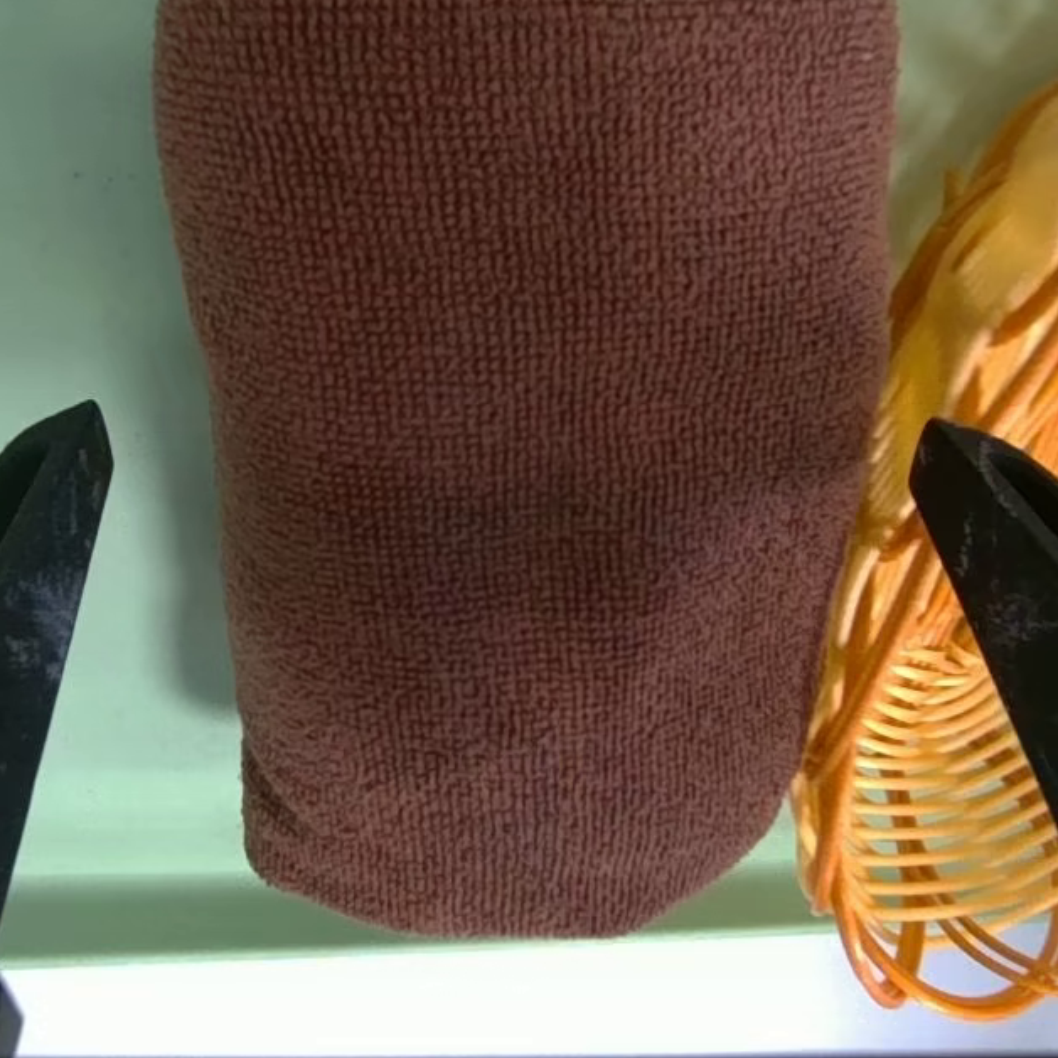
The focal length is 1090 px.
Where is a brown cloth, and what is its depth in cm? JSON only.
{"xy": [526, 174], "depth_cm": 9.9}
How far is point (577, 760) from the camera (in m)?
0.13
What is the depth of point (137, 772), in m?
0.18
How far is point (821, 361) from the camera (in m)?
0.12
